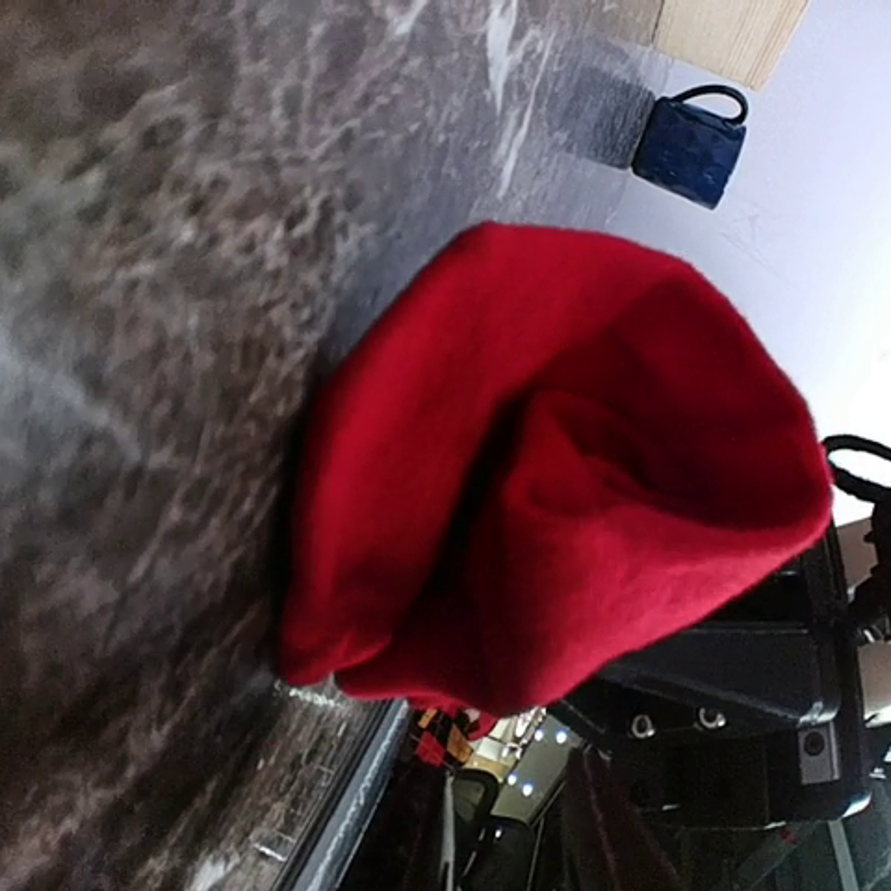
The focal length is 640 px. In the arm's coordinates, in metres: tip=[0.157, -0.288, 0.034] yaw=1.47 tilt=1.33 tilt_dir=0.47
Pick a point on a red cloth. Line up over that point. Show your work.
Red cloth: pixel (561, 455)
Going straight down, the gripper lands at: (294, 681)
Offset right in the picture ~ 0.044 m
Offset up in the picture ~ 0.029 m
Picture right, in the arm's axes = (cos(yaw), sin(yaw)) = (cos(1.47), sin(1.47)) = (0.101, 0.995)
Picture up, in the arm's axes = (-sin(yaw), cos(yaw)) = (-0.995, 0.101)
Move = offset right * picture right + offset up * picture up = 0.044 * (0.101, 0.995) + 0.029 * (-0.995, 0.101) = (-0.024, 0.047) m
Goal = tip + move = (0.157, -0.288) + (-0.024, 0.047) = (0.133, -0.241) m
Distance to move = sqrt((-0.024)**2 + 0.047**2) = 0.053 m
Lined up already (within 0.02 m)? 0.053 >= 0.02, so no
